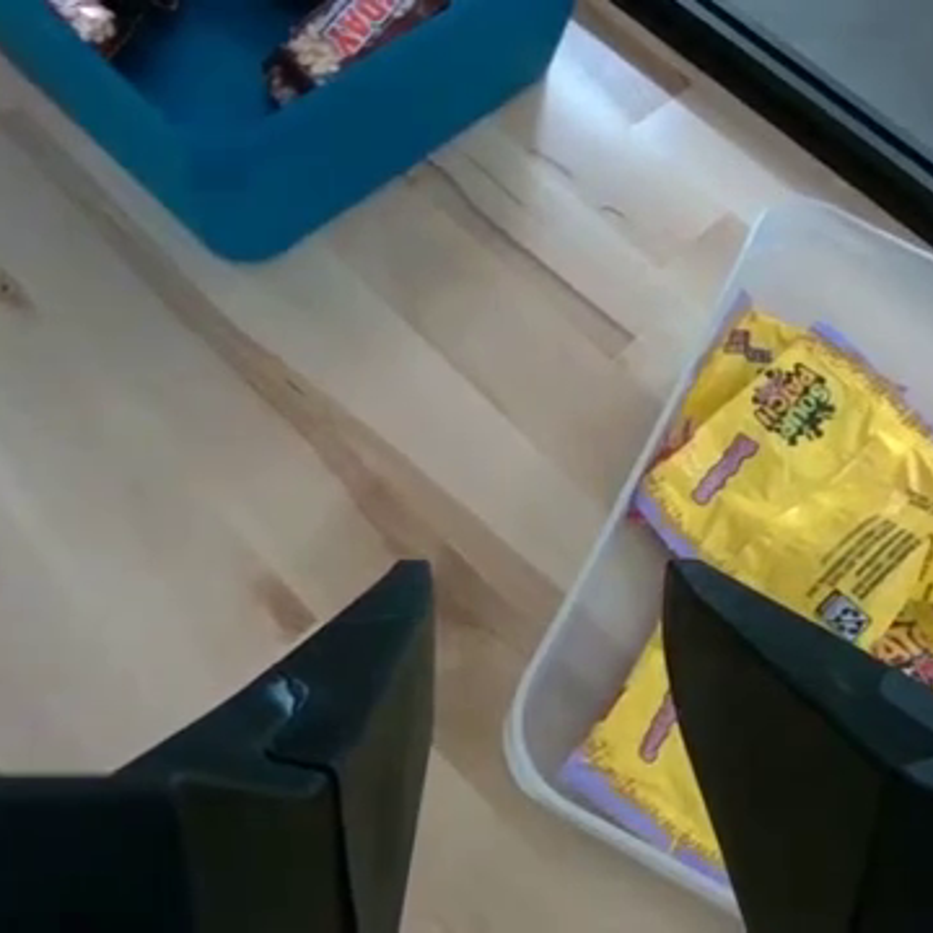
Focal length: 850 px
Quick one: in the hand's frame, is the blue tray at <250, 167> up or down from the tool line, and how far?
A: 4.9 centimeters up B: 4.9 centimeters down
A
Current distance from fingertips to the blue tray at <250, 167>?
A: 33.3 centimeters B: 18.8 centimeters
B
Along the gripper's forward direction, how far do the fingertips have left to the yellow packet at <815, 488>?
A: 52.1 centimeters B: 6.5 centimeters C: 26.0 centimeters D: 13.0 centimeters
D
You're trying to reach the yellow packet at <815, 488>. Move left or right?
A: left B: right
B
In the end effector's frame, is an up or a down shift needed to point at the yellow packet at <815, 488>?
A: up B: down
B
